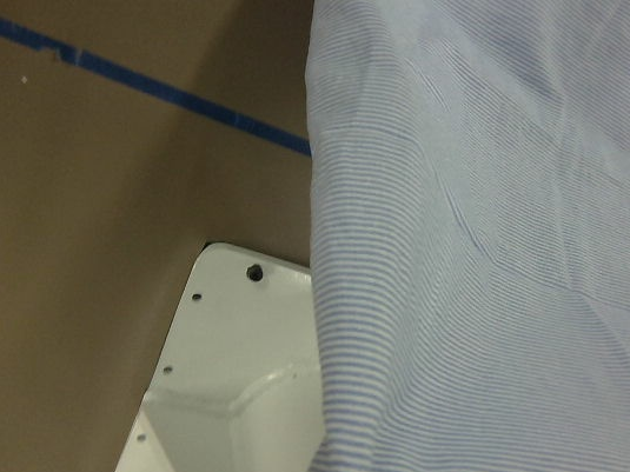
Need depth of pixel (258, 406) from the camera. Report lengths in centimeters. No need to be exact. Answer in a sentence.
In camera coordinates, pixel (258, 406) has a depth of 40 centimeters.
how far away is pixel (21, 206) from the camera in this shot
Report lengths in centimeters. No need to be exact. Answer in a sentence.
The z-distance from the camera to pixel (21, 206) is 33 centimeters.
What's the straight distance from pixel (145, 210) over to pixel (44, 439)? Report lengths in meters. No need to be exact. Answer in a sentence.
Pixel (145, 210) and pixel (44, 439) sit about 0.19 meters from each other.
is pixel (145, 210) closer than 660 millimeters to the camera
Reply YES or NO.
YES
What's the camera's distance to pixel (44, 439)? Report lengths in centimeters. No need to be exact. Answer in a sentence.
The camera is separated from pixel (44, 439) by 39 centimeters.
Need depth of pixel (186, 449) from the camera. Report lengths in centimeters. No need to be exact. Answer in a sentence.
The distance from the camera to pixel (186, 449) is 38 centimeters.
